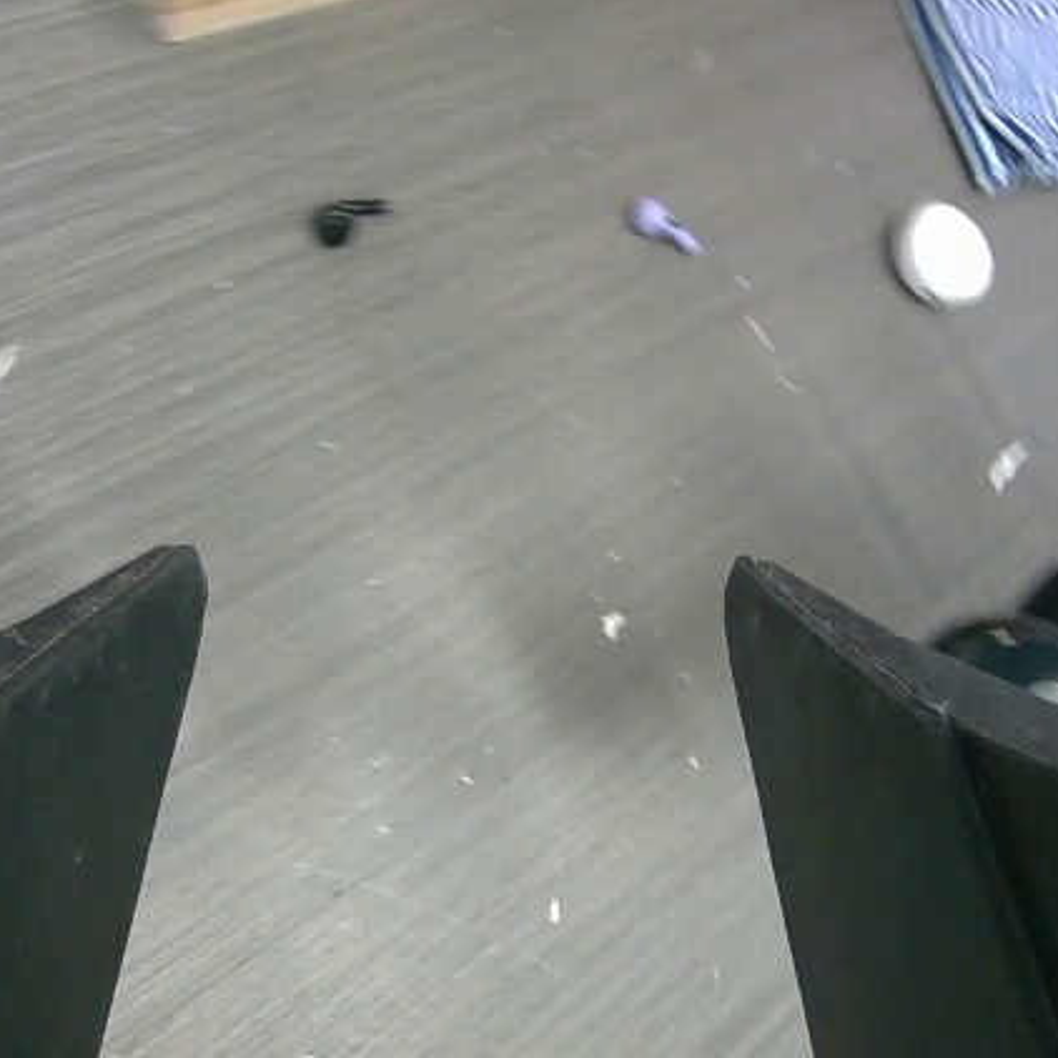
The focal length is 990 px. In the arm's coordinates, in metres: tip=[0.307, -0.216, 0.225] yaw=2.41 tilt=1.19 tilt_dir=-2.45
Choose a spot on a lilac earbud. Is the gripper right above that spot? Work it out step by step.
Lilac earbud: at (655, 224)
Spot straight below the gripper: (260, 667)
Error right in the image ≈ 0.154 m
Error up in the image ≈ 0.191 m
Image right, in the arm's axes = (cos(yaw), sin(yaw)) = (cos(2.41), sin(2.41)) = (-0.744, 0.668)
Image up, in the arm's axes = (-sin(yaw), cos(yaw)) = (-0.668, -0.744)
Move = error right × image right + error up × image up = 0.154 × (-0.744, 0.668) + 0.191 × (-0.668, -0.744) = (-0.242, -0.039) m
Target = tip + move = (0.307, -0.216) + (-0.242, -0.039) = (0.065, -0.255) m
Length of the move = √((-0.242)² + (-0.039)²) = 0.245 m
Lined up (within 0.02 m)? 0.245 ≥ 0.02, so no
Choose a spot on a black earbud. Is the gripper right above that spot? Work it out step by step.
Black earbud: at (332, 219)
Spot straight below the gripper: (260, 667)
Error right in the image ≈ 0.014 m
Error up in the image ≈ 0.166 m
Image right, in the arm's axes = (cos(yaw), sin(yaw)) = (cos(2.41), sin(2.41)) = (-0.744, 0.668)
Image up, in the arm's axes = (-sin(yaw), cos(yaw)) = (-0.668, -0.744)
Move = error right × image right + error up × image up = 0.014 × (-0.744, 0.668) + 0.166 × (-0.668, -0.744) = (-0.121, -0.114) m
Target = tip + move = (0.307, -0.216) + (-0.121, -0.114) = (0.186, -0.330) m
Length of the move = √((-0.121)² + (-0.114)²) = 0.166 m
Lined up (within 0.02 m)? 0.166 ≥ 0.02, so no
